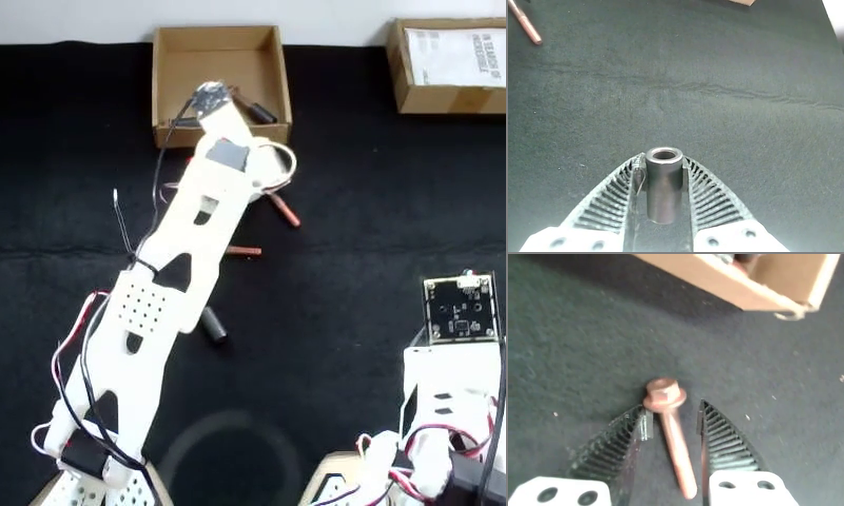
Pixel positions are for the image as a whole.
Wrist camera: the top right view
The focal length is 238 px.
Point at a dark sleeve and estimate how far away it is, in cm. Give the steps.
Pixel: (663, 192)
Endpoints: (664, 146), (664, 224)
Size in pixels = 224 - 146 = 78 px
Actual size ≈ 4.2 cm
Distance = focal length · actual size / size in pixels = 238 · 4.2 / 78 = 12.8 cm
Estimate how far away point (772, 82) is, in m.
0.40
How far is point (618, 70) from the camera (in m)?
0.31
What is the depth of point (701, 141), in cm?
31.1
